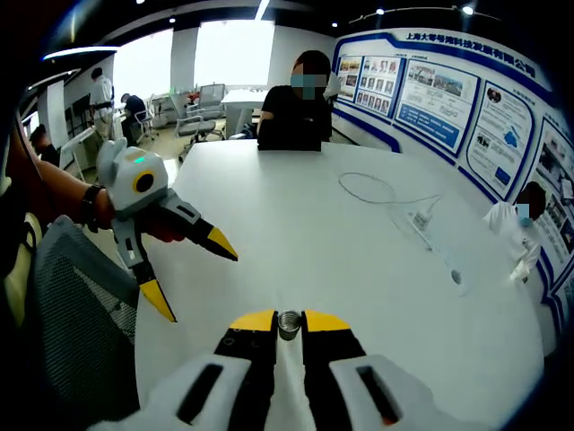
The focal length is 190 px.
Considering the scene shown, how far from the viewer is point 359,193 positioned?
469 millimetres

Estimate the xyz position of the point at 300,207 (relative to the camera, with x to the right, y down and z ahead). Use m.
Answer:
(0.019, -0.028, 0.389)

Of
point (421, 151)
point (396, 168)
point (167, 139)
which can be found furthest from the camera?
point (167, 139)

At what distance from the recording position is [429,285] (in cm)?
27.3

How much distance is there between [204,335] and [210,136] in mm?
3047

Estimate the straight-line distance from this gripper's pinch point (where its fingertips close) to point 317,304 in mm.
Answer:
126

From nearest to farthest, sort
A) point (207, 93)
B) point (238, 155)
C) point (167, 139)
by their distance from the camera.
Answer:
point (238, 155)
point (207, 93)
point (167, 139)

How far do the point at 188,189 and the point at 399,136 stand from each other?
9.329 feet

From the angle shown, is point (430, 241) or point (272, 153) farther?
point (272, 153)

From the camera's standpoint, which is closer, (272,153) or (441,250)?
(441,250)

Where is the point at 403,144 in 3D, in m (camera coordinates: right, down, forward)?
(1.619, -1.109, 2.201)

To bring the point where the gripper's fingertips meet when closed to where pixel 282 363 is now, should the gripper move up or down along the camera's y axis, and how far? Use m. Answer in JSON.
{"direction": "down", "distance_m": 0.103}

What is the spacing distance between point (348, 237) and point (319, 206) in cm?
9.6

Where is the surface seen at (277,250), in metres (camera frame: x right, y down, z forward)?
(-0.021, 0.046, 0.300)

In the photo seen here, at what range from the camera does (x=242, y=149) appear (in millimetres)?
589

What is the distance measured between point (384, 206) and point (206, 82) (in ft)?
14.45

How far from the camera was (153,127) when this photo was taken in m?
2.98

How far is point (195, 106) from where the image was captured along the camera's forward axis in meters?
2.23

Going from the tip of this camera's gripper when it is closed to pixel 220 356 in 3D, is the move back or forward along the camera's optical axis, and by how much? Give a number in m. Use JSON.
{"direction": "back", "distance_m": 0.073}

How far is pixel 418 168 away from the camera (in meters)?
0.77

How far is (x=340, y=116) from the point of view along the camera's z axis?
3629 millimetres

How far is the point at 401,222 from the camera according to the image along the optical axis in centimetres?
40.3

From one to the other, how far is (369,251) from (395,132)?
2800 mm

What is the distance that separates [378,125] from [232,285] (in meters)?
3.28

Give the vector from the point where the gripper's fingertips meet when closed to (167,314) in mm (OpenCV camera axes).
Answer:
(-133, 36, 23)

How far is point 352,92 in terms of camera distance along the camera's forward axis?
9.908ft

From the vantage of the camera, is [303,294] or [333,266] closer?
[303,294]
